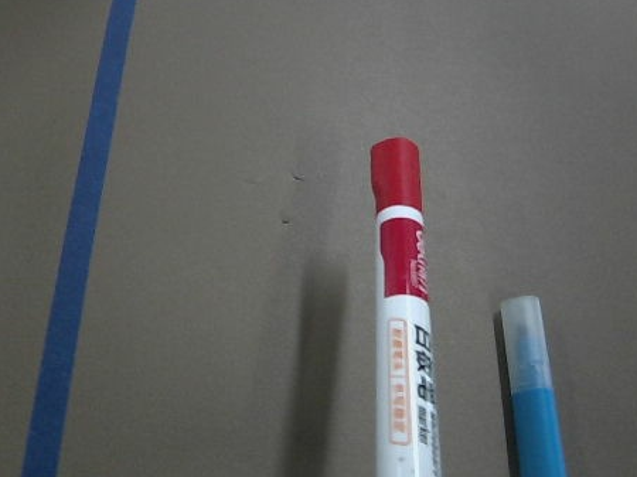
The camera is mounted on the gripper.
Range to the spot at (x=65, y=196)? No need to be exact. 251 mm
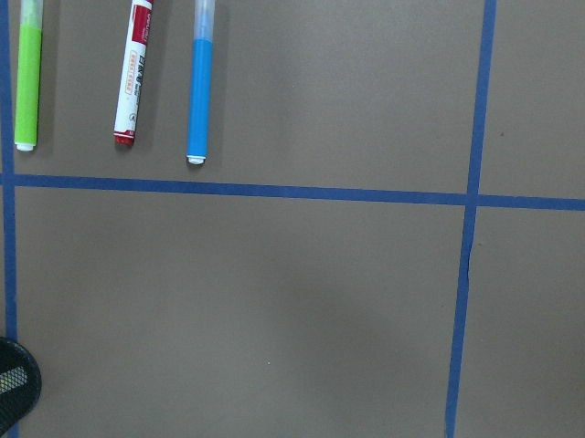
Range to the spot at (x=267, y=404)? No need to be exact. 379 mm
